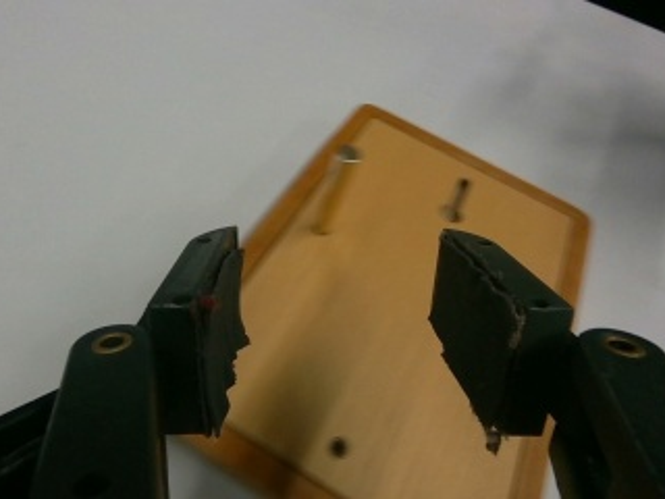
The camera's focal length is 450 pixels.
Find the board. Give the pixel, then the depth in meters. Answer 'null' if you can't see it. (346,344), 0.162 metres
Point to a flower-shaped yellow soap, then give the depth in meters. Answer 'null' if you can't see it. null
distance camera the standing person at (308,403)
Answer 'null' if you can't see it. null
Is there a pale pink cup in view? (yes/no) no
